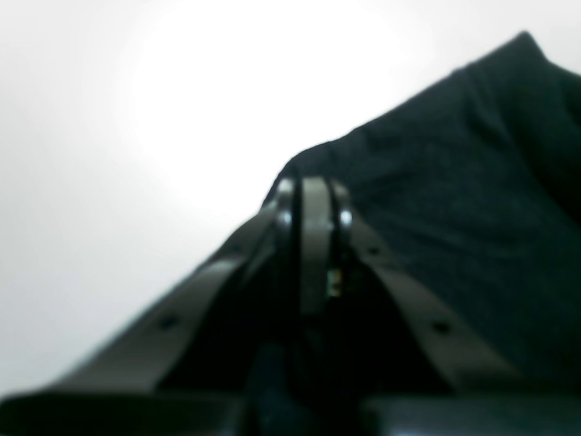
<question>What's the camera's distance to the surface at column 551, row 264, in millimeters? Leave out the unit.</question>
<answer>148</answer>
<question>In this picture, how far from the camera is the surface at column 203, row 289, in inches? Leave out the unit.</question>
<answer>2.8</answer>
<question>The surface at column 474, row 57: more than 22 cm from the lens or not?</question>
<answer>No</answer>
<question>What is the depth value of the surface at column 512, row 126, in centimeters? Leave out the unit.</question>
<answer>16.0</answer>
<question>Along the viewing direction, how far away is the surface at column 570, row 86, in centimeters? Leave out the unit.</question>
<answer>15.9</answer>
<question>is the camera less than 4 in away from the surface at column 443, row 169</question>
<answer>No</answer>
